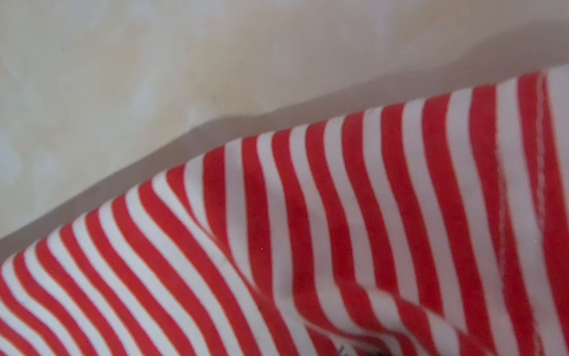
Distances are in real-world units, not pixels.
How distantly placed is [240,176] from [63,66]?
71 millimetres

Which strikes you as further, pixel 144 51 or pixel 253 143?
pixel 144 51

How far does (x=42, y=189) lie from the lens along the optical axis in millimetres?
144

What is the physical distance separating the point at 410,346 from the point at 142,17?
10.5 cm

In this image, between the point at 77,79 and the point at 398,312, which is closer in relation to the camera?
the point at 398,312

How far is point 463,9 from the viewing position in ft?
0.265

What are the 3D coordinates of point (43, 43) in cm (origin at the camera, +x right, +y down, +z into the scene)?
(-7.0, -3.8, 13.8)

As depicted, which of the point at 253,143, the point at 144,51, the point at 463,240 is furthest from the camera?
the point at 144,51

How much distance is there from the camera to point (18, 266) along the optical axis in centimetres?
13.8

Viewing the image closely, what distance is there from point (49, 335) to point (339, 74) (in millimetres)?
113

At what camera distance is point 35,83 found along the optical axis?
0.463 feet

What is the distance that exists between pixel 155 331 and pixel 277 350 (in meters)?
0.037

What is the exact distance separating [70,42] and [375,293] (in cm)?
11.2

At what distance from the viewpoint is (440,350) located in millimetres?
79

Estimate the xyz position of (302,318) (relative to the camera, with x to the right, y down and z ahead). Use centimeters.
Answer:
(0.5, 3.0, 9.7)

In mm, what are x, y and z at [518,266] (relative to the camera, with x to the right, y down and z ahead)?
(45, 16, 71)

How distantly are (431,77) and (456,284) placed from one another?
1.65 inches

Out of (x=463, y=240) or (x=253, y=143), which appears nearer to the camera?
(x=463, y=240)

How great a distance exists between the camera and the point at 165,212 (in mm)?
111

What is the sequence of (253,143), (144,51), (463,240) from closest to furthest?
(463,240) < (253,143) < (144,51)

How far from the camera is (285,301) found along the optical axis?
0.098 metres

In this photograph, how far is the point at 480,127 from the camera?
2.82 inches

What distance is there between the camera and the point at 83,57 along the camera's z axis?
132mm
